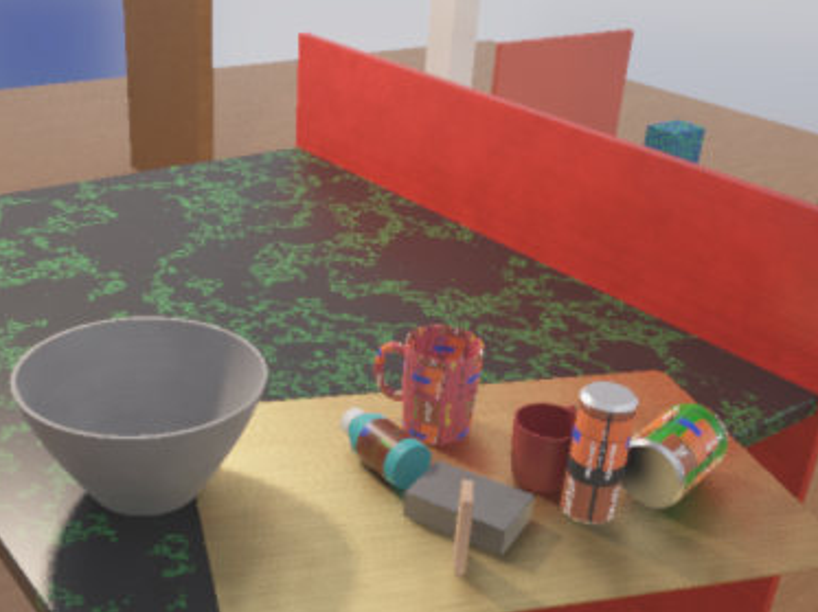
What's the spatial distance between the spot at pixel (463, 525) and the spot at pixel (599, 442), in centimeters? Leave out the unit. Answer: 15.8
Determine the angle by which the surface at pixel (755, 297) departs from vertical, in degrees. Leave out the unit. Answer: 0
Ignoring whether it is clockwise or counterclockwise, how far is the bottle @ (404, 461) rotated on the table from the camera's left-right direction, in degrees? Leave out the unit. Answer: 52
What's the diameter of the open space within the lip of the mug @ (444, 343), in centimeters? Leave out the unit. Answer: 8.0
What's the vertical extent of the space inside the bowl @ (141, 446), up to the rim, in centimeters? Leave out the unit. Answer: 11.8
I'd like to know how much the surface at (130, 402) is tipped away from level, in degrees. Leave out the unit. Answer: 60
